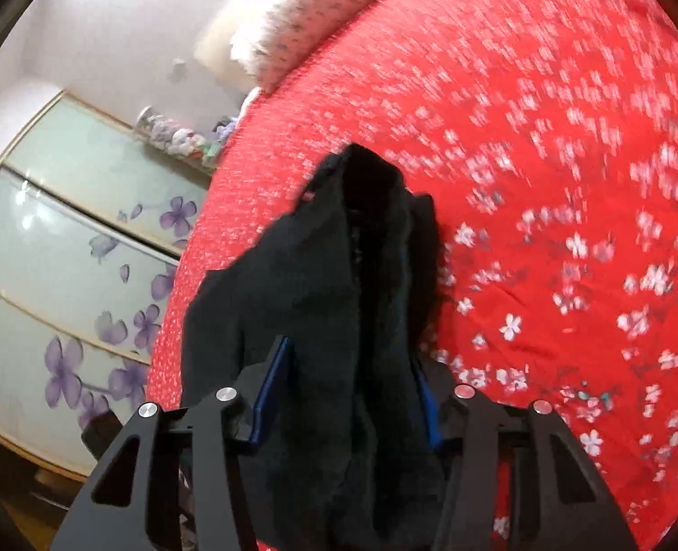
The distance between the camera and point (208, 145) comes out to 182.3 centimeters.
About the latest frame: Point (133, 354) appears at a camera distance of 131.8 centimeters.
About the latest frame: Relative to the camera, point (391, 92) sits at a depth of 25.2 centimeters.
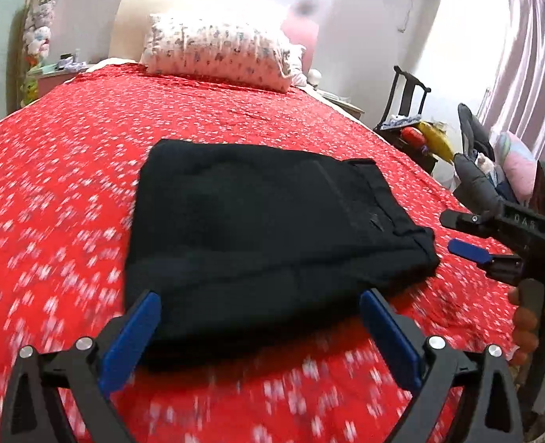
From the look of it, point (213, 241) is 17.1 centimeters from the camera.
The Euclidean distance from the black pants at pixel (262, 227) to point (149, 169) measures 11.5 centimeters.
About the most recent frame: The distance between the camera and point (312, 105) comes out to 104.9 centimeters.
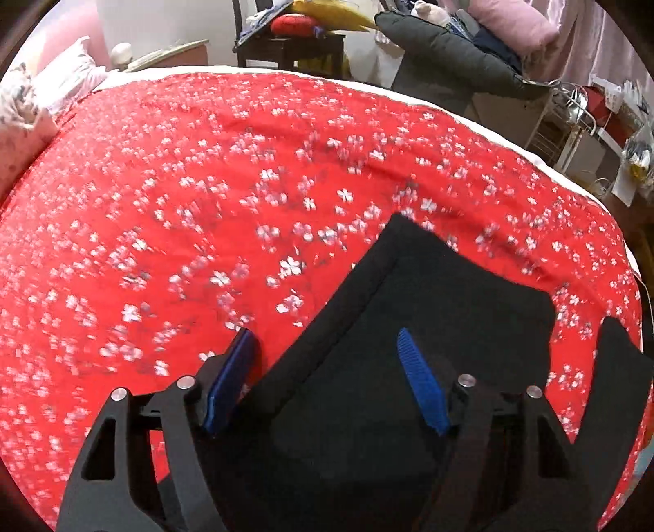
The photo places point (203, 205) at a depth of 15.2 centimeters.
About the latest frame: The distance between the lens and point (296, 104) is 21.8 centimeters.
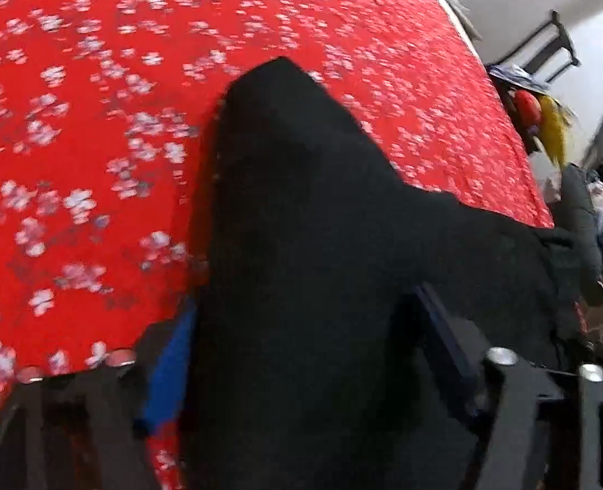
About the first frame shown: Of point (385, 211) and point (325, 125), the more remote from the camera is point (325, 125).
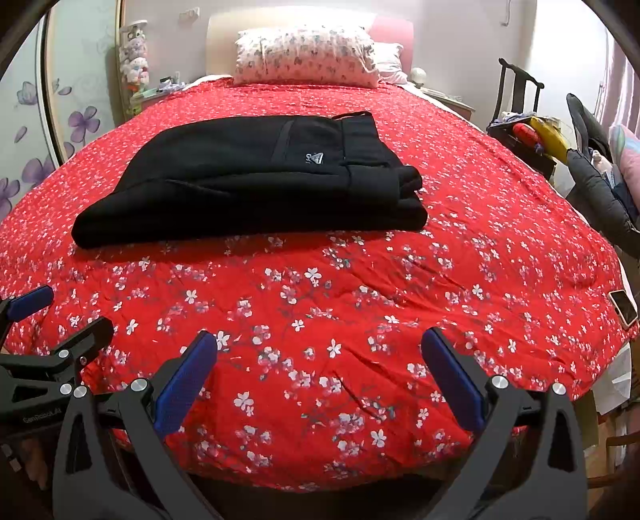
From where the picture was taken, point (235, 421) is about 9.8 centimeters away.
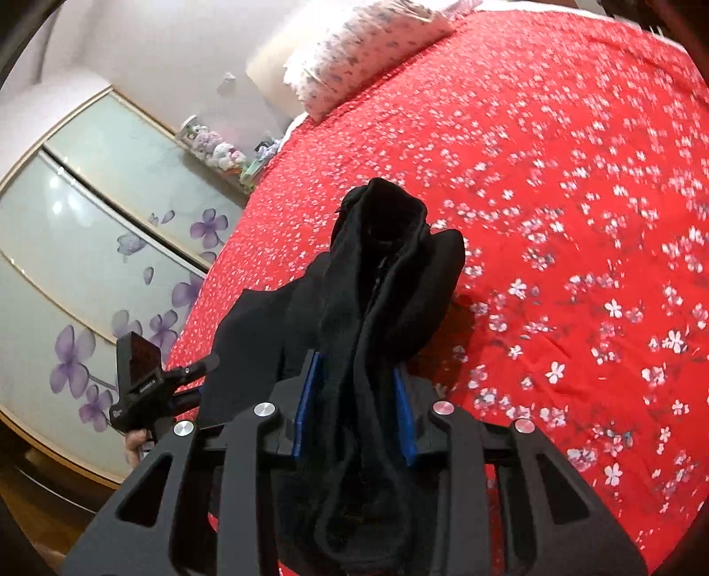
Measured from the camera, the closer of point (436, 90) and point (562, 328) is point (562, 328).
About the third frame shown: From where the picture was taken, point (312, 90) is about 24.1 centimeters away.
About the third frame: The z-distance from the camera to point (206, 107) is 23.1 centimeters.
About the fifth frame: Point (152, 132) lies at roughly 45.9 centimeters from the camera.
